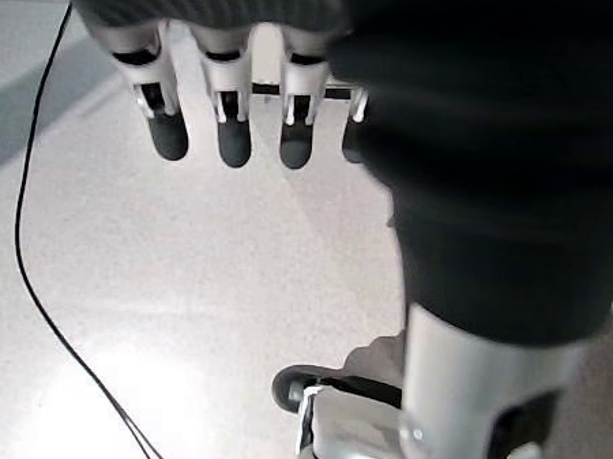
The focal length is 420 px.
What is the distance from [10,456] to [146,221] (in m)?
0.36

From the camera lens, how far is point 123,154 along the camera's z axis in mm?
650

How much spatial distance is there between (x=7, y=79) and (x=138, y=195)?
30.7 cm

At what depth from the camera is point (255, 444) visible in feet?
1.61

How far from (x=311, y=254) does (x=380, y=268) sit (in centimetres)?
9.9

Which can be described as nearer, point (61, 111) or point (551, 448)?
point (551, 448)

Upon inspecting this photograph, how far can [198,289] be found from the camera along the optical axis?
0.57 m

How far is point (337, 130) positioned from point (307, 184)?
0.330 ft

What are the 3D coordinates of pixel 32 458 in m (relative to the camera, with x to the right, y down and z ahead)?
(-0.356, 0.294, 0.475)

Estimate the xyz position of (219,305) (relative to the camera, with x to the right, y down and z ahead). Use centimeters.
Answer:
(-12.1, 10.6, 56.6)

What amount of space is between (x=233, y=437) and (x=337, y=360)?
0.556 feet

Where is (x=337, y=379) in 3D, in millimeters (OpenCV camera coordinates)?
(40, 187, 506)

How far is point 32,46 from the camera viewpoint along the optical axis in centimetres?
71.6

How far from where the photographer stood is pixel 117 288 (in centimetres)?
56.9

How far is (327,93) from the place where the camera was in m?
0.70

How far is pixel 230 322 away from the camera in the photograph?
1.829ft

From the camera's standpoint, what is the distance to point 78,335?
540 millimetres

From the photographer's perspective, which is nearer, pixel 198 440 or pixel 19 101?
pixel 198 440

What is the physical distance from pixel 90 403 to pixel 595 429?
24.85 inches

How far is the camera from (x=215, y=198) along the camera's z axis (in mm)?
629
